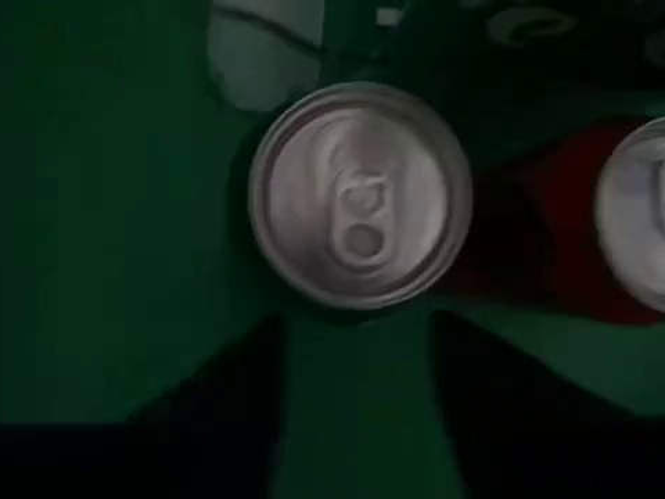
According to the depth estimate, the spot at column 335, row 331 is 231mm from the camera.
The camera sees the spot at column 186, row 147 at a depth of 220mm.
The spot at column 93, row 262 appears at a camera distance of 208mm.
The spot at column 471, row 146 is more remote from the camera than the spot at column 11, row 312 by 50mm.
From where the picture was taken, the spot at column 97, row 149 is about 211mm away.
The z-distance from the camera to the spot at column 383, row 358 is 235mm.
